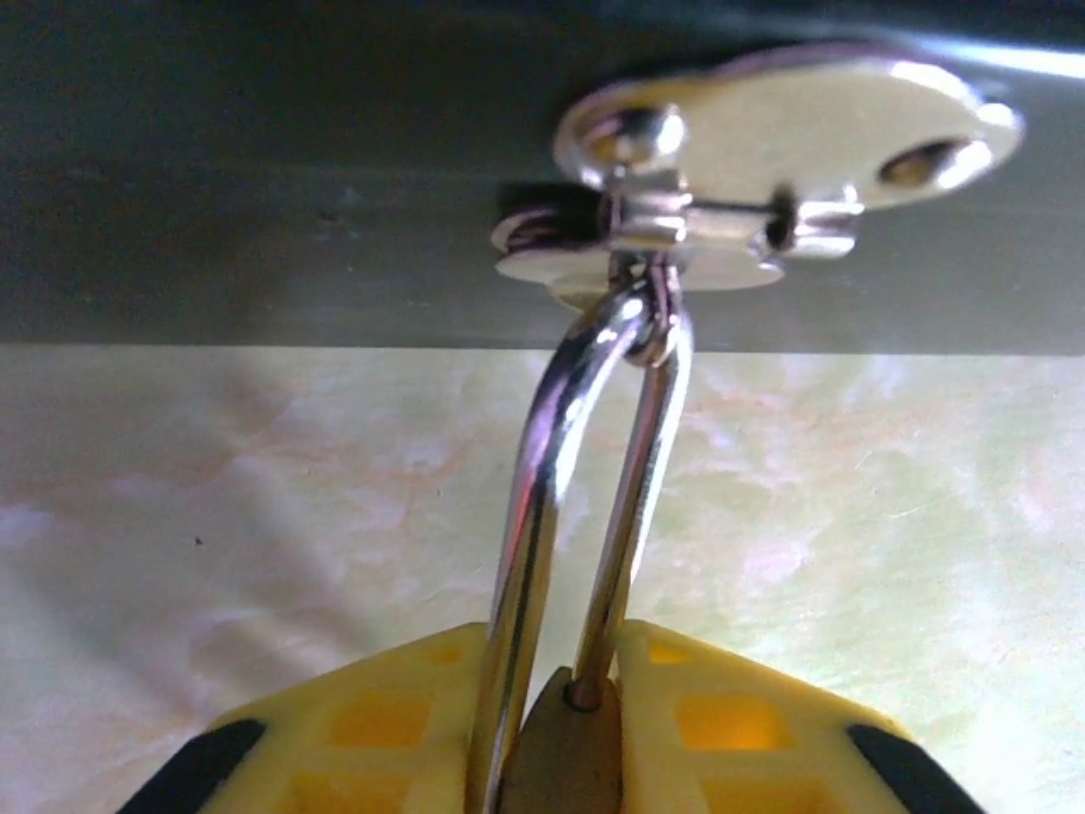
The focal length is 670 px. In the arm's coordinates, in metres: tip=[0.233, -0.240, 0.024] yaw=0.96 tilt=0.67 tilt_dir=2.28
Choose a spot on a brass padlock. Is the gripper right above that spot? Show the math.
Brass padlock: at (568, 765)
Where the gripper would land: (535, 601)
Offset right in the picture ≈ -0.001 m
Offset up in the picture ≈ -0.012 m
Picture right, in the arm's axes = (cos(yaw), sin(yaw)) = (cos(0.96), sin(0.96)) = (0.574, 0.819)
Picture up, in the arm's axes = (-sin(yaw), cos(yaw)) = (-0.819, 0.574)
Move = offset right × picture right + offset up × picture up = -0.001 × (0.574, 0.819) + (-0.012) × (-0.819, 0.574) = (0.009, -0.008) m
Goal = tip + move = (0.233, -0.240) + (0.009, -0.008) = (0.242, -0.248) m
Length of the move = √(0.009² + (-0.008)²) = 0.012 m
Lined up (within 0.02 m)? 0.012 < 0.02, so yes
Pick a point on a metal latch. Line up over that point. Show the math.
Metal latch: at (780, 143)
Where the gripper would land: (535, 601)
Offset right in the picture ≈ 0.004 m
Offset up in the picture ≈ 0.041 m
Picture right, in the arm's axes = (cos(yaw), sin(yaw)) = (cos(0.96), sin(0.96)) = (0.574, 0.819)
Picture up, in the arm's axes = (-sin(yaw), cos(yaw)) = (-0.819, 0.574)
Move = offset right × picture right + offset up × picture up = 0.004 × (0.574, 0.819) + 0.041 × (-0.819, 0.574) = (-0.031, 0.027) m
Goal = tip + move = (0.233, -0.240) + (-0.031, 0.027) = (0.202, -0.213) m
Length of the move = √((-0.031)² + 0.027²) = 0.041 m
Lined up already (within 0.02 m)? 0.041 ≥ 0.02, so no
